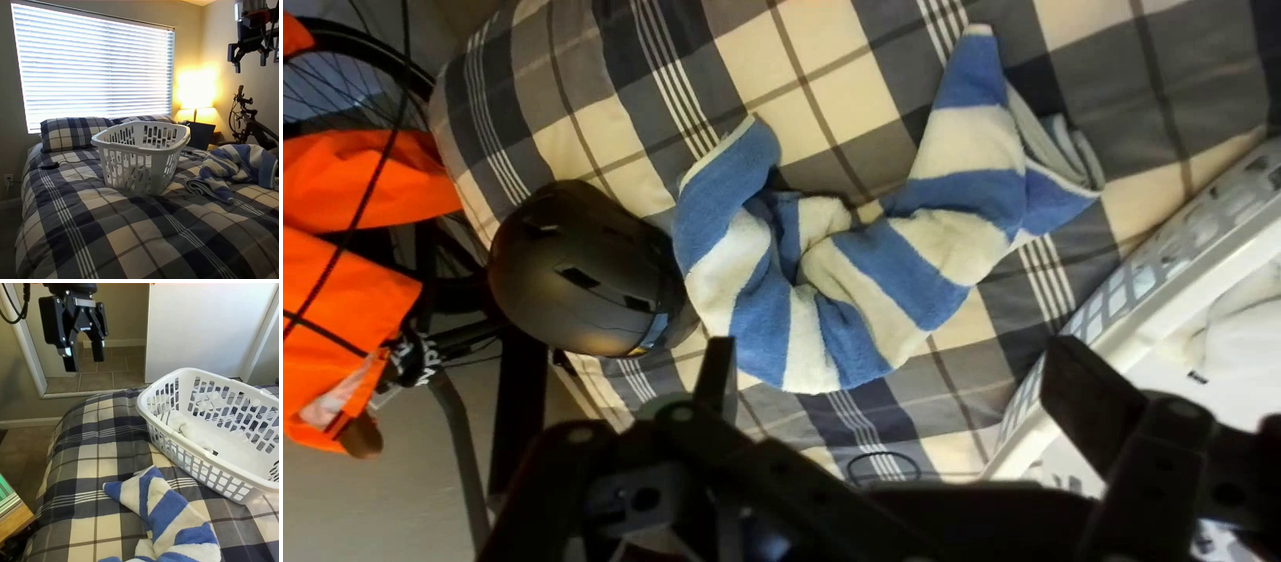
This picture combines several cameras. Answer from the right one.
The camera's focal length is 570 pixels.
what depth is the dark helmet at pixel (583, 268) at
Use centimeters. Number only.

73.4

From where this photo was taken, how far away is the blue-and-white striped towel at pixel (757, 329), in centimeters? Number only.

62.1

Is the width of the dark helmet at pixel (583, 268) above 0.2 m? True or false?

true

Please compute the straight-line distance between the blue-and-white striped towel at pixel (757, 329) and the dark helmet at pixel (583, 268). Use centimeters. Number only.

26.5

